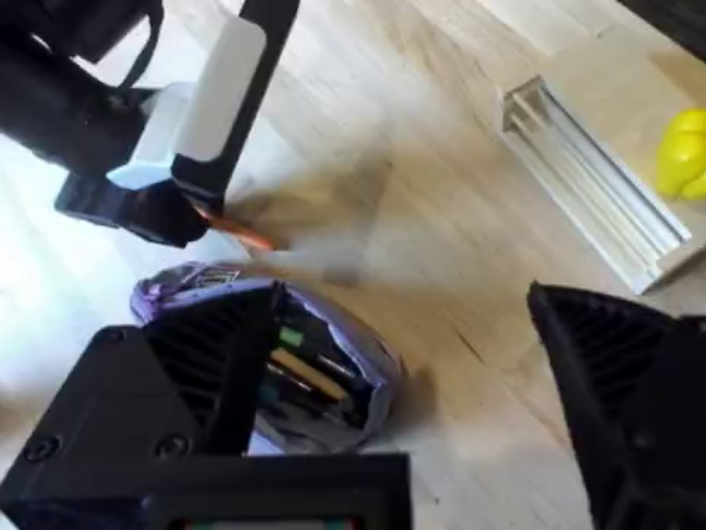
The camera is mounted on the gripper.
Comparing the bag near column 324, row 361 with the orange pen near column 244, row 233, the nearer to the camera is the bag.
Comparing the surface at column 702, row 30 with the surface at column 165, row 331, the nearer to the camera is the surface at column 165, row 331.
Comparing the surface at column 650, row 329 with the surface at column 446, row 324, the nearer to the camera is the surface at column 650, row 329.
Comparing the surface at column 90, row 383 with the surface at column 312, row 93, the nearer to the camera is the surface at column 90, row 383.
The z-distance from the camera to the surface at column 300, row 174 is 498 millimetres.
